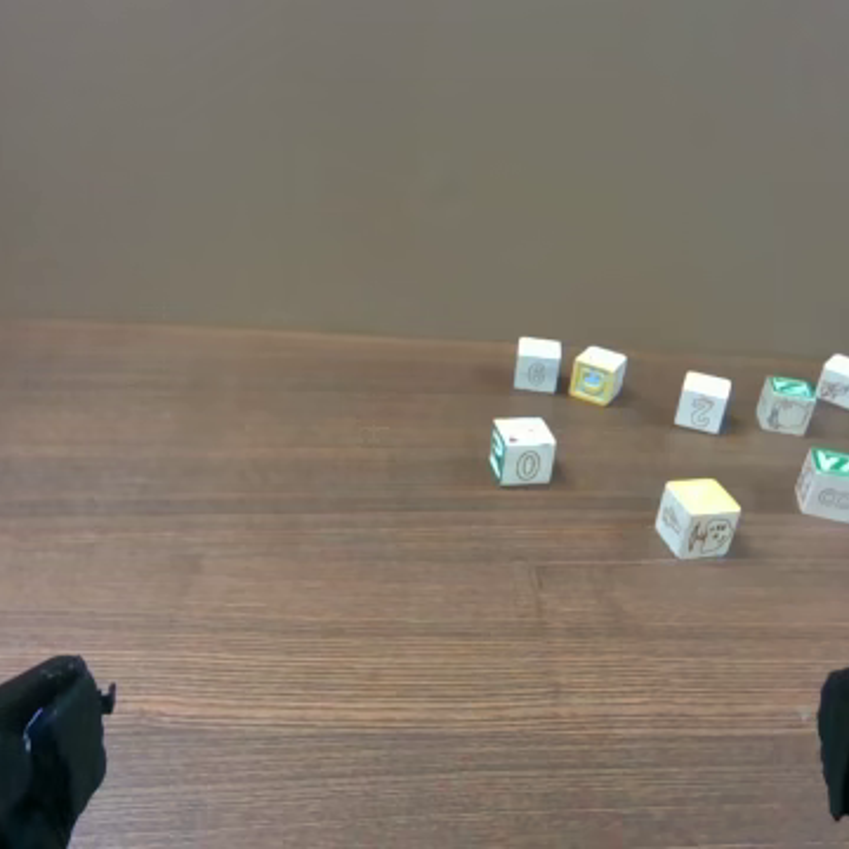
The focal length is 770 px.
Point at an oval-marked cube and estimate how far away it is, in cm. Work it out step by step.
Pixel: (699, 515)
Edge pixels: (656, 518), (739, 518)
Span in the image = 739 − 656 = 83 px
Physical span ≈ 4.3 cm
Depth = focal length × physical span / span in the image = 770 × 4.3 / 83 = 39.9 cm
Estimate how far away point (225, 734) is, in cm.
28.6
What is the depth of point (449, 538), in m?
0.40
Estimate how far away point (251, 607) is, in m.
0.34
